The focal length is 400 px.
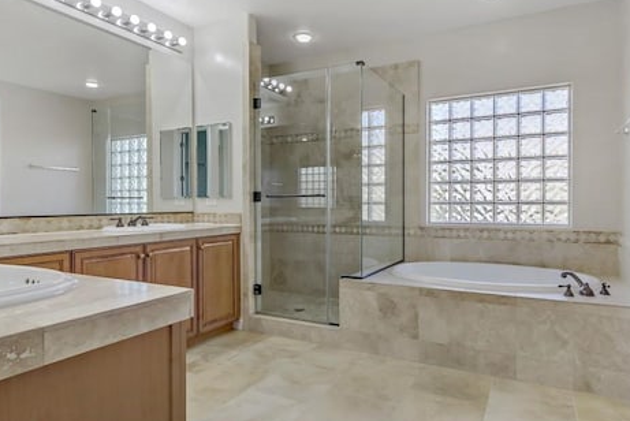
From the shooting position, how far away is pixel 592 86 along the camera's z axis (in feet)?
9.55

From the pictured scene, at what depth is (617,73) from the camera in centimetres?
282

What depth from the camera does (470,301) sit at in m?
2.35

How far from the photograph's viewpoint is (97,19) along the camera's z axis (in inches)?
110

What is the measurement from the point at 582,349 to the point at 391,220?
1785 millimetres

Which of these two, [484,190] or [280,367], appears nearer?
[280,367]

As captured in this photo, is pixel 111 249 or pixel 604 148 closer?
pixel 111 249

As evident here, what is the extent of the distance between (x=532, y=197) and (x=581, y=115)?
0.71m

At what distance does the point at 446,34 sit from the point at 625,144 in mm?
1650

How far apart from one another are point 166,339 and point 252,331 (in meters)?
2.42

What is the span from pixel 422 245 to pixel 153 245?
2.20 m

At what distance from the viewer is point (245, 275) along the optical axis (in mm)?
3216

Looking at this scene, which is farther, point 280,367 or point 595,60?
point 595,60

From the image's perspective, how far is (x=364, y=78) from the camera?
3.25 meters

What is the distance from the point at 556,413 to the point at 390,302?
41.9 inches

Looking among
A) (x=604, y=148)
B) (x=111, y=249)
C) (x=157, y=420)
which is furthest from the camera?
(x=604, y=148)

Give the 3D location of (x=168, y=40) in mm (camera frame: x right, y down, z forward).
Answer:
(-1143, -1340, 3220)

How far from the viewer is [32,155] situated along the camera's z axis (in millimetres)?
2481

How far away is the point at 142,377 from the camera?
0.79 metres

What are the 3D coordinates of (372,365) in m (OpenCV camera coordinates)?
(0.36, 0.95, 2.46)

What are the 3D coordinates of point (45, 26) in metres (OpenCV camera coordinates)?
(-1.64, -1.13, 2.55)

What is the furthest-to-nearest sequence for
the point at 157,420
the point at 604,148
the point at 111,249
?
the point at 604,148 → the point at 111,249 → the point at 157,420

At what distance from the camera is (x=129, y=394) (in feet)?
2.53
